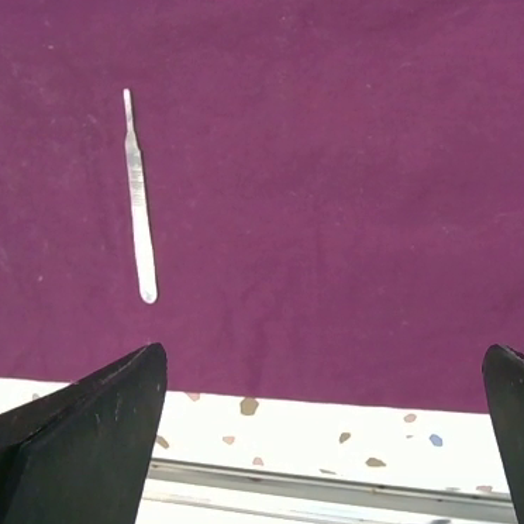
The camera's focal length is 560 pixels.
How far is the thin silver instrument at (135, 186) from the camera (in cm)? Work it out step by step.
Actual span ≈ 12.5 cm
Edges: (124, 89), (150, 303)
Span in pixels = sqrt((150 - 124)^2 + (303 - 89)^2) = 216 px
Distance = focal length * actual span / span in pixels = 560 * 12.5 / 216 = 32.4 cm
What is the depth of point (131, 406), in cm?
12.3
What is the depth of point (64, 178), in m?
0.33
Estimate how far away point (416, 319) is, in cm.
30.8
